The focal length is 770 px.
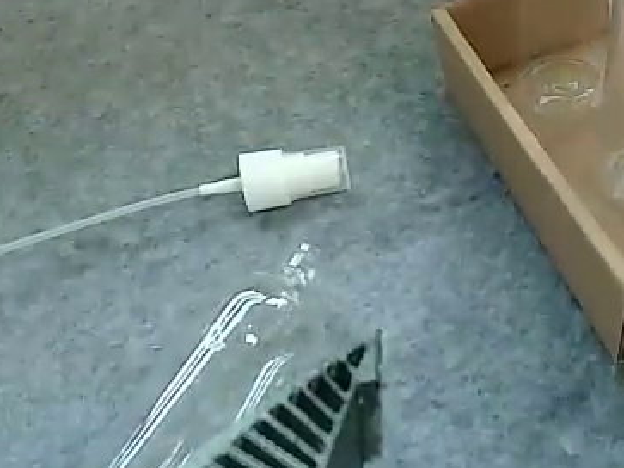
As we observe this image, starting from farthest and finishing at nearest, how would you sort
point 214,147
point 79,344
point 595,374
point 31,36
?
point 31,36 > point 214,147 > point 79,344 > point 595,374

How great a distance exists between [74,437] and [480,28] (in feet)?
0.70

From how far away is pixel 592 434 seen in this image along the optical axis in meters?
0.23

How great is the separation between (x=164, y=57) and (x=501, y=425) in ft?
0.80

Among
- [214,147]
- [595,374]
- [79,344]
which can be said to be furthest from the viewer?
[214,147]

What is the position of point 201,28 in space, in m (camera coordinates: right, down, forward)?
(-0.053, -0.101, 0.391)

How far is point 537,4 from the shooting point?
309 millimetres

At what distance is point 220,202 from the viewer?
1.039 feet

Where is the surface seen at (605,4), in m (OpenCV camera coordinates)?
(0.124, -0.097, 0.317)

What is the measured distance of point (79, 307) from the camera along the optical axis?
0.977ft

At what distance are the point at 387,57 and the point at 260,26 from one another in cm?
7.0

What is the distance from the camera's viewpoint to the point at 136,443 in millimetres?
258

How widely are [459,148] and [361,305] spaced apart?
0.266 ft

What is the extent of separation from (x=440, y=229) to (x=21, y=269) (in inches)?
6.40

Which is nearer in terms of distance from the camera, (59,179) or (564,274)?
(564,274)

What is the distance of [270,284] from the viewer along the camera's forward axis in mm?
285

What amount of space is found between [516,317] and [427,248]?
4.3 cm

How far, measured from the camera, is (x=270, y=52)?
1.212ft

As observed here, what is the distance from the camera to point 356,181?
1.011 ft

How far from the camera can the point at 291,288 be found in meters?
0.28

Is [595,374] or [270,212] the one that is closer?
[595,374]

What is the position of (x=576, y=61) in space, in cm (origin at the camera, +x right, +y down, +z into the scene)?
(11.2, -7.4, 32.1)
